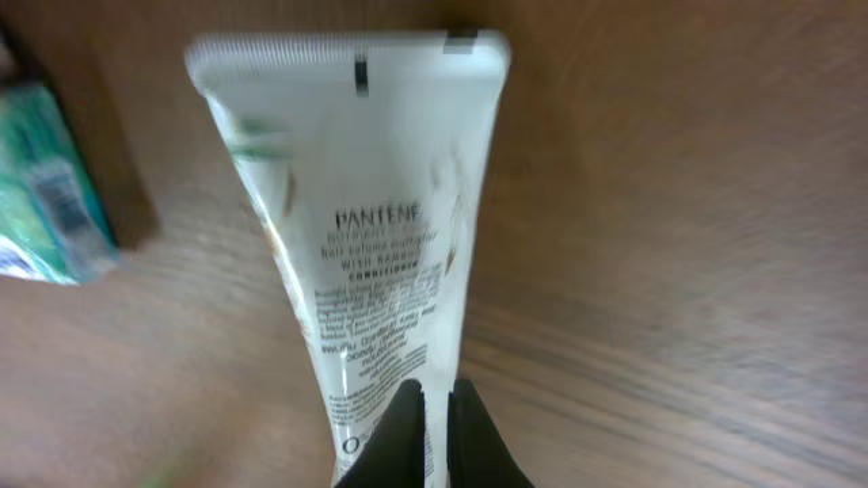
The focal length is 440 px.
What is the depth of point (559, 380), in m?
0.158
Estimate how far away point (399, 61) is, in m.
0.098
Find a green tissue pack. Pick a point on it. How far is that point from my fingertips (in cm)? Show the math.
Where the fingertips would meet: at (429, 404), depth ≈ 9.5 cm
Green tissue pack: at (58, 250), depth ≈ 17.2 cm
Forward = object depth - fingertip depth = 17.2 - 9.5 = 7.7 cm
Right of the fingertips ≈ -14.7 cm
Down from the fingertips ≈ -3.2 cm
Total distance = √(forward² + right² + down²) = √(7.7² + (-14.7)² + (-3.2)²) = 16.9 cm
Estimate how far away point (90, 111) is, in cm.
17.1
